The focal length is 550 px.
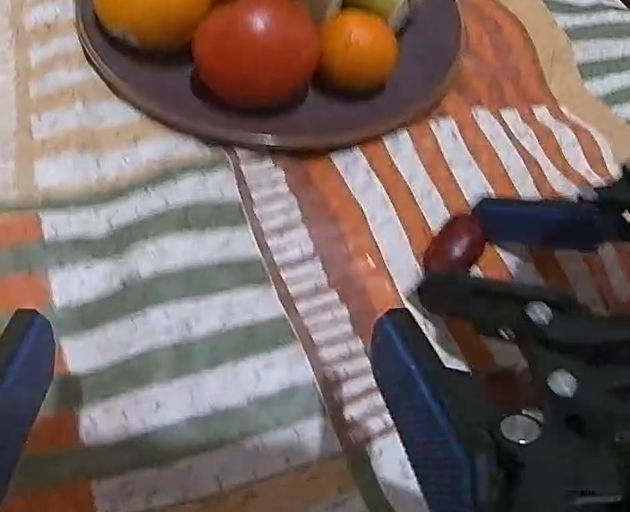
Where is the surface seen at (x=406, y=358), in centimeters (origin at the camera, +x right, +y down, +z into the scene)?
(1.8, 2.0, 10.4)

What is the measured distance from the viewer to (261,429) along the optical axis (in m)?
0.161

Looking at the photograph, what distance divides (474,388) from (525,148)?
0.585 feet

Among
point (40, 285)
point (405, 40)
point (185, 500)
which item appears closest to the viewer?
point (185, 500)

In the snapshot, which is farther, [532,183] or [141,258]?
[532,183]

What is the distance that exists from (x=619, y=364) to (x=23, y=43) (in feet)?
0.877

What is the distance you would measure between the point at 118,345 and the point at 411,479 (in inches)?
3.99

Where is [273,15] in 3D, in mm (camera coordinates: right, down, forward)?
(-14, -90, 193)

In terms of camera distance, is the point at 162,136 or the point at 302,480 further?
the point at 162,136

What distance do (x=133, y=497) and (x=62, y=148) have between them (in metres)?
0.133

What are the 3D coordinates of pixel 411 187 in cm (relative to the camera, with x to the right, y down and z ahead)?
(3.9, -2.6, 21.6)

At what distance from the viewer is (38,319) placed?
103mm

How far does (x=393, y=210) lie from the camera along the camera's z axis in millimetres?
209

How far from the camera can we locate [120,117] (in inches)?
8.16

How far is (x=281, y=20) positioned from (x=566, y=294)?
0.458ft

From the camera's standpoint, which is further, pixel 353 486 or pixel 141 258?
pixel 141 258

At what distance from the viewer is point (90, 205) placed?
0.616 ft

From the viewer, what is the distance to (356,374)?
0.575ft

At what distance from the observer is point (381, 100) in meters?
0.233

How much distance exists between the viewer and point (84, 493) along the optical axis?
0.142 m

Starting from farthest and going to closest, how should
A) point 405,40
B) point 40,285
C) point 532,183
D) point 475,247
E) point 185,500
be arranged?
point 405,40 > point 532,183 > point 475,247 > point 40,285 > point 185,500

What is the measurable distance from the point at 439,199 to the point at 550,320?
0.271 feet

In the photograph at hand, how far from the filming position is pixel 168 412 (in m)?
0.158
